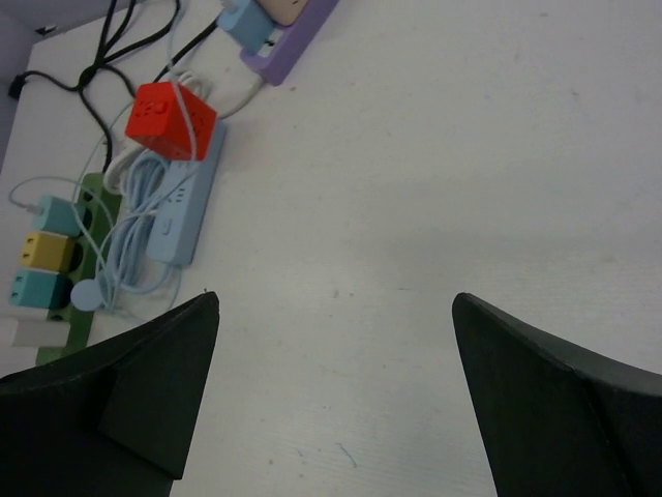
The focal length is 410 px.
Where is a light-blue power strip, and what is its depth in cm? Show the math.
Position in the image: (178, 223)
Opposite edges: (163, 183), (208, 195)
Apparent size = sqrt((208 - 163)^2 + (195 - 183)^2) = 47 px
Actual size ≈ 5.2 cm
Distance = focal length * actual size / apparent size = 410 * 5.2 / 47 = 45.4 cm
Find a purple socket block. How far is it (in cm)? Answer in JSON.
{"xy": [274, 67], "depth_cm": 43.3}
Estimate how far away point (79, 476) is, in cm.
7.3
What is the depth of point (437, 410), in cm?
31.3
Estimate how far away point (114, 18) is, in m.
0.626
